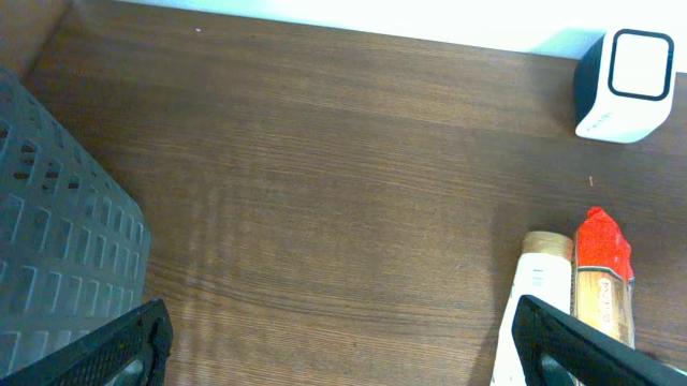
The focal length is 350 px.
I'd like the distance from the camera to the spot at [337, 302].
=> Around 389 mm.
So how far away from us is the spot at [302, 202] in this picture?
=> Depth: 433 mm.
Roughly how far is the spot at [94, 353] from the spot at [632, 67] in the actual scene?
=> My estimate is 576 mm.
